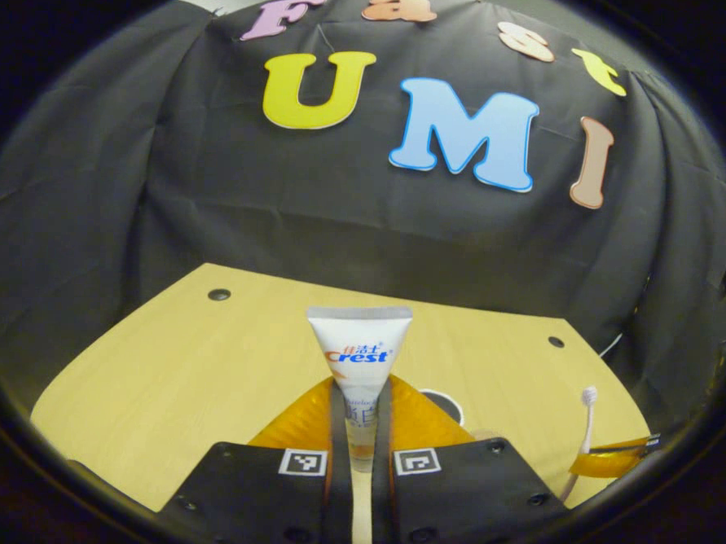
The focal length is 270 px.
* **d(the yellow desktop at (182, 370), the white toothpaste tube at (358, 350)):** 396 millimetres
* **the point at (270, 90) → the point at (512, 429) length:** 983 millimetres
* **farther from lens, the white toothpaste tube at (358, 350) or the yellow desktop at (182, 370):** the yellow desktop
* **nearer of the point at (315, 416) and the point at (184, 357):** the point at (315, 416)
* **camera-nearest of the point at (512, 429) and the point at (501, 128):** the point at (512, 429)
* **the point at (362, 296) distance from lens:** 694 millimetres
